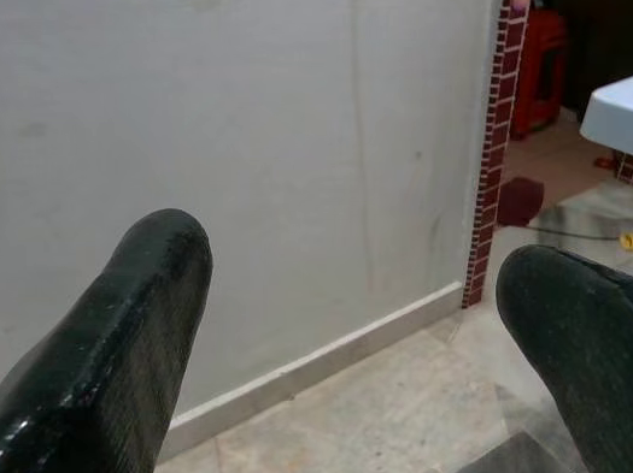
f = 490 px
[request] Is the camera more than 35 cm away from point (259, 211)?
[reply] Yes
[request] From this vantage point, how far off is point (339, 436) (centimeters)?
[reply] 97.3
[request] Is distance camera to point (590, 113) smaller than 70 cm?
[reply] Yes
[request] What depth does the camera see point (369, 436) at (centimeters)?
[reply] 96.8
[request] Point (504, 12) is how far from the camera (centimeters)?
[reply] 84.3
